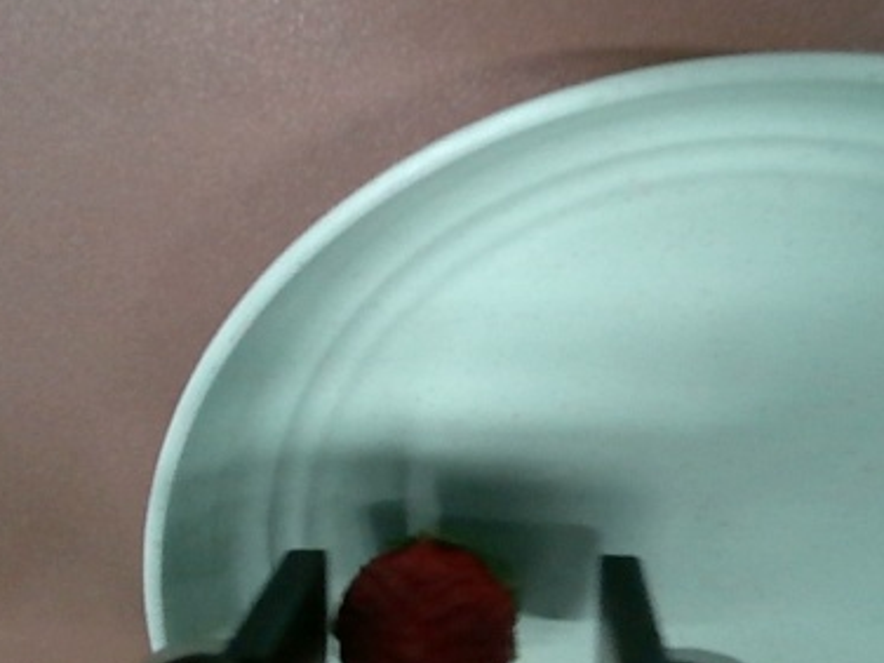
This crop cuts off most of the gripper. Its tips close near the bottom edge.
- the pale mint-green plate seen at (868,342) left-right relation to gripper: Right.
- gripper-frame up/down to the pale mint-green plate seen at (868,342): Up: 2 in.
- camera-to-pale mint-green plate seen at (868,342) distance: 6 in.
